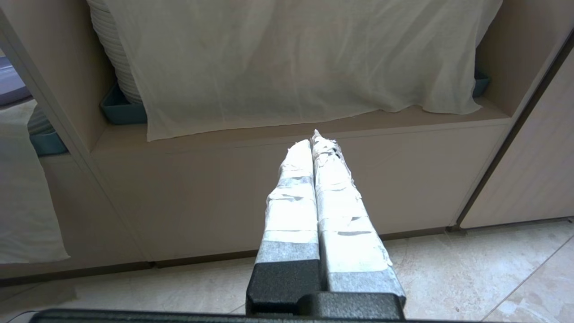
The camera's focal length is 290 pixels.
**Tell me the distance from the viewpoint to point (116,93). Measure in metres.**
That's 0.594 metres.

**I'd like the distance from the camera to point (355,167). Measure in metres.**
It's roughly 0.600 metres from the lens.

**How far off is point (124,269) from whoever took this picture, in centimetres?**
74.7 centimetres, roughly.

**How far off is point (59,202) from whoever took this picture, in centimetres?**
Somewhere near 56.2 centimetres.

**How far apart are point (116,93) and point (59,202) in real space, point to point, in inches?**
Approximately 9.6 inches.

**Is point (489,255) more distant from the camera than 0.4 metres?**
yes

